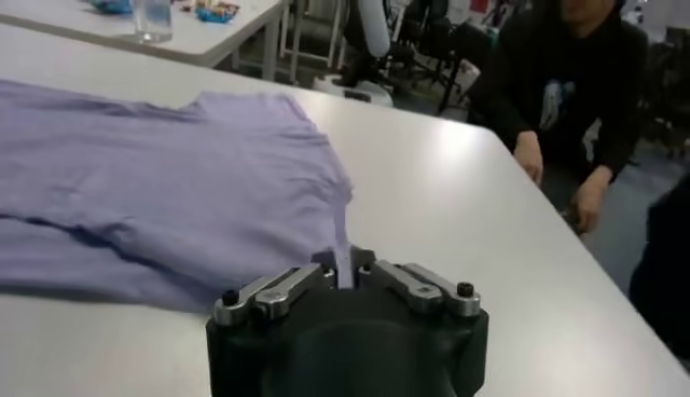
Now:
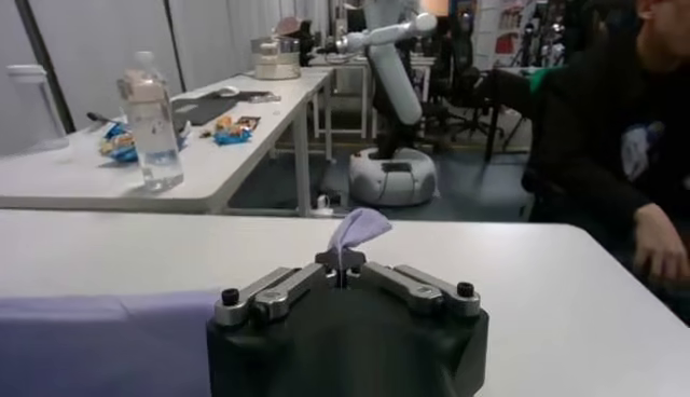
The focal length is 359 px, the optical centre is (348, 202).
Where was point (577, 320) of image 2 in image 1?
[469, 167]
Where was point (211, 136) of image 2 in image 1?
[192, 11]
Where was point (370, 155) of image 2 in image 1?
[333, 81]
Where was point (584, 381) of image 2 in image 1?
[463, 189]
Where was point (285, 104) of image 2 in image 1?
[262, 2]
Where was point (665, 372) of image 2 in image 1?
[510, 193]
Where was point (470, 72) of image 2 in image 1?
[442, 22]
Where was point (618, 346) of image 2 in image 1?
[489, 180]
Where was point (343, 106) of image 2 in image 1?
[312, 31]
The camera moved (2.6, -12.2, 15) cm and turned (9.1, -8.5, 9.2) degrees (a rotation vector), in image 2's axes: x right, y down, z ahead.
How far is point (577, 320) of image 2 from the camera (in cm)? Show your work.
Match in image 1: (469, 167)
Lens distortion: small
With the camera's turn undone = (469, 167) rotated by (-9.1, 8.5, -9.2) degrees = (528, 199)
Parallax in y = 199 - 320 = -121 px
Pixels from centre = 199 - 202 = -3 px
Depth = (focal length * move down - pixels from centre * move ahead) / parallax = (359 * (-12.2) - (-3) * 15) / (-121) = (-4379.8 - (-45)) / (-121) = -4334.8 / (-121) = 35.8 cm
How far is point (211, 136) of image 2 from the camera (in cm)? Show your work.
Match in image 1: (192, 11)
Lens distortion: small
With the camera's turn undone = (192, 11) rotated by (-9.1, 8.5, -9.2) degrees = (238, 106)
Parallax in y = 106 - 136 = -30 px
Pixels from centre = 106 - 202 = -96 px
Depth = (focal length * move down - pixels from centre * move ahead) / parallax = (359 * (-12.2) - (-96) * 15) / (-30) = (-4379.8 - (-1440)) / (-30) = -2939.8 / (-30) = 98.0 cm
